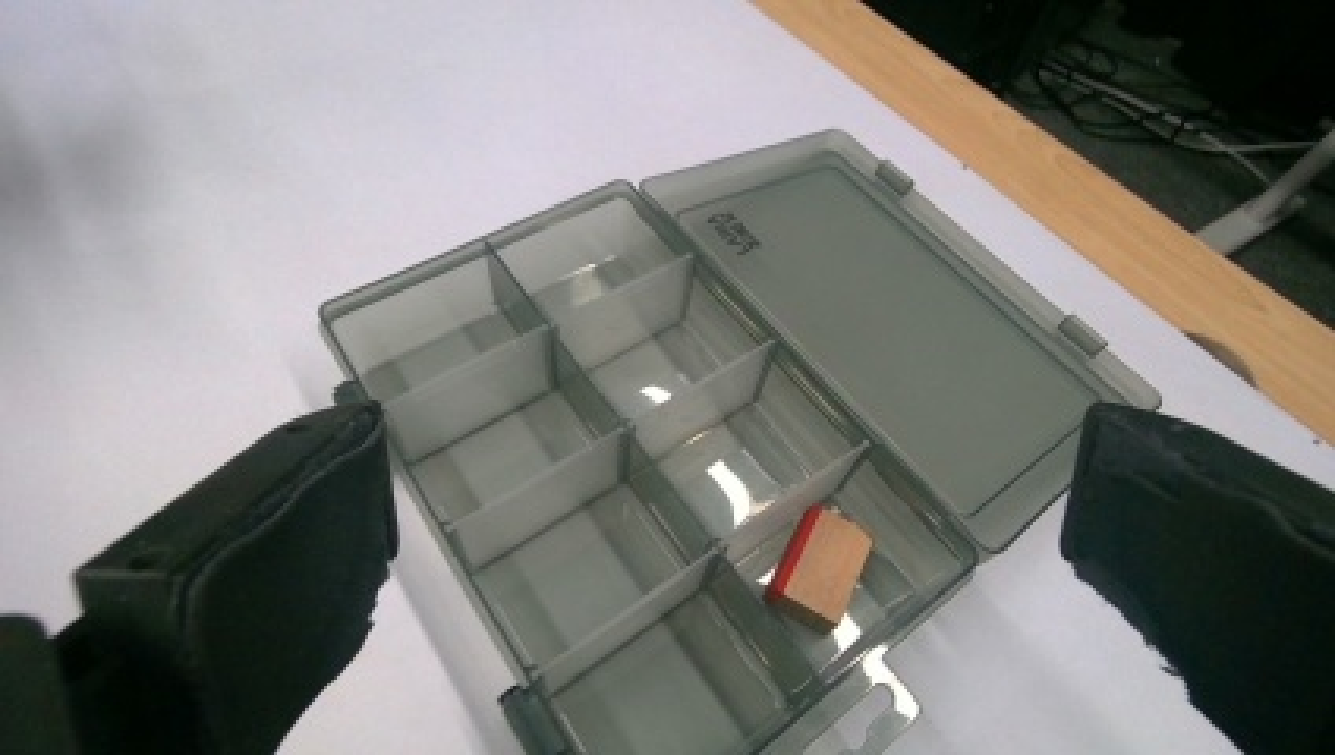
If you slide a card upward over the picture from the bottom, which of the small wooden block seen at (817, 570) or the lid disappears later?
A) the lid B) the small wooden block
A) the lid
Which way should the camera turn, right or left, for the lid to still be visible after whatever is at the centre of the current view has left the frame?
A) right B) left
A) right
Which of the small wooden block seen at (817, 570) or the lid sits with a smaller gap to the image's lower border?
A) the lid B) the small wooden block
B) the small wooden block
